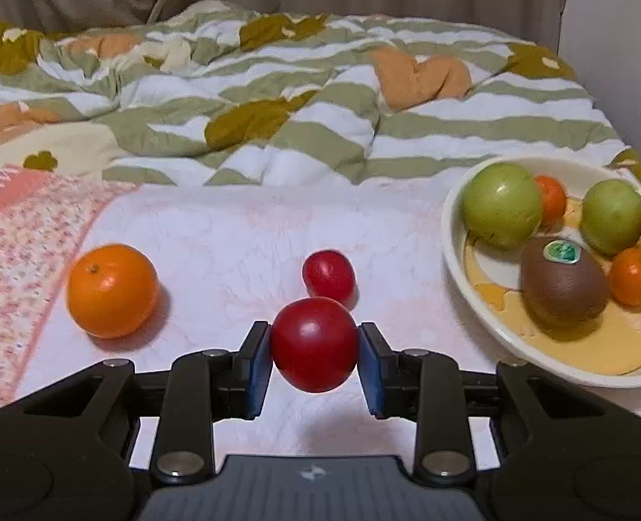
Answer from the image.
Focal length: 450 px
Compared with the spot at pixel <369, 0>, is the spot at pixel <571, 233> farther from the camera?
nope
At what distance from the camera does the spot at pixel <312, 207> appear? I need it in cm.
Roughly 33.8 centimetres.
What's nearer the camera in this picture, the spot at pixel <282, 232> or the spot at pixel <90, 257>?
Looks like the spot at pixel <90, 257>.
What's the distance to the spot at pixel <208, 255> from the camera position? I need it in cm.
That's 30.3 centimetres.
